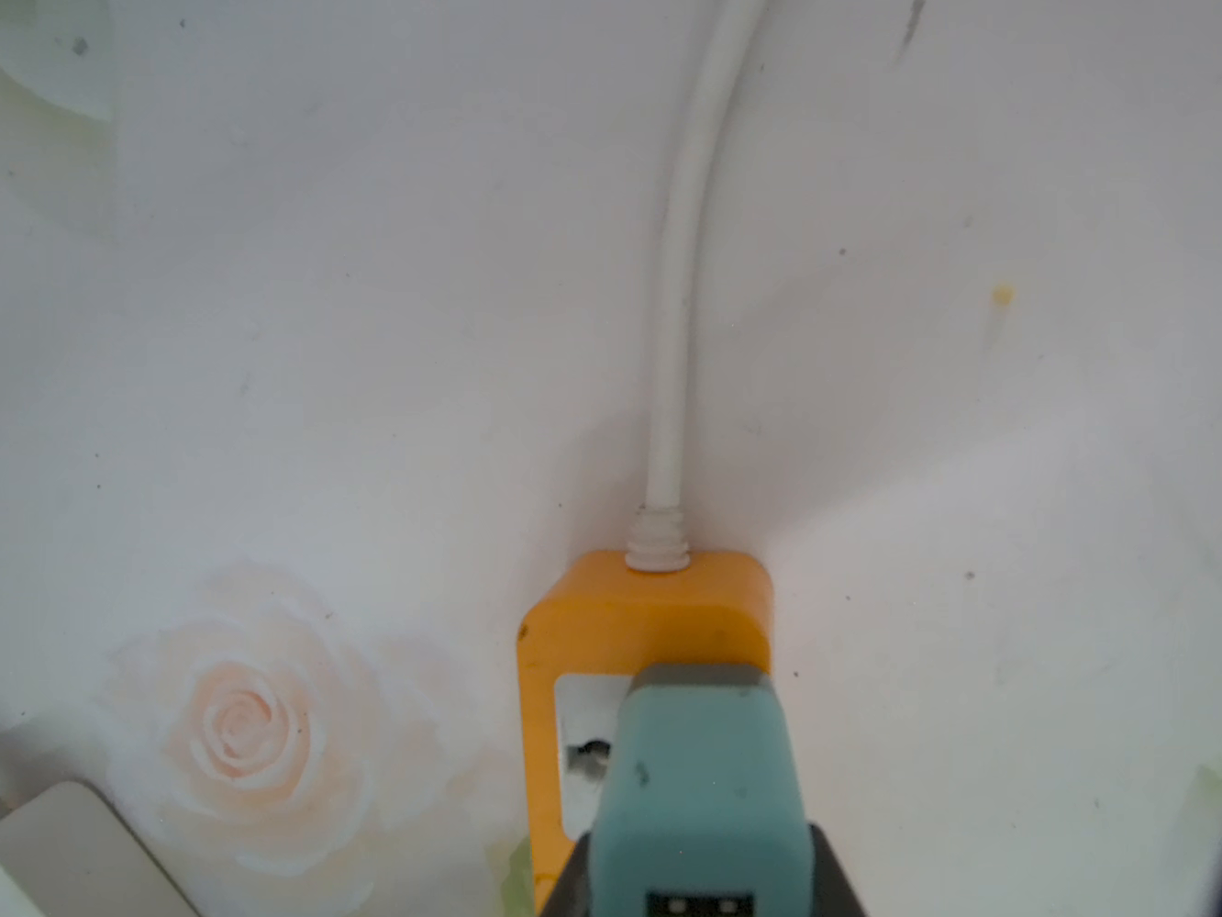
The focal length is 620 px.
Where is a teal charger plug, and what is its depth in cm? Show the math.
Pixel: (698, 861)
Edges: (590, 846), (813, 846)
Apparent size = 813 − 590 = 223 px
Actual size ≈ 2.7 cm
Distance from the camera = focal length × actual size / apparent size = 620 × 2.7 / 223 = 7.5 cm
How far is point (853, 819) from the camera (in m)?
0.157
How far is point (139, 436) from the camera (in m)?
0.157
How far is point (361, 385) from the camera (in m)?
0.147
